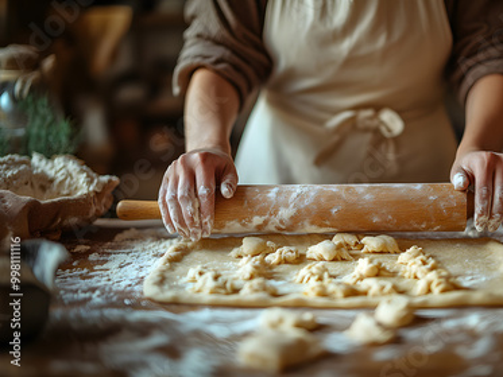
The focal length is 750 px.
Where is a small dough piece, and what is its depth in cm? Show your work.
Pixel: (278, 349)
Edge pixels: (238, 354), (320, 345)
Size in the image = √((320 - 238)² + (354 - 345)²) = 82 px
Physical size ≈ 6.1 cm
Distance from the camera = focal length · physical size / size in the image = 750 · 6.1 / 82 = 55.8 cm
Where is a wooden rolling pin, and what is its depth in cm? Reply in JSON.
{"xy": [344, 208], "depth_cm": 77.9}
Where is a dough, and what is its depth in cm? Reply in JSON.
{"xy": [332, 283], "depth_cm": 68.2}
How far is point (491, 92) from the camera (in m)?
0.897
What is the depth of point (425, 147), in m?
0.996
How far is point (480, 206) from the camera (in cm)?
75.3
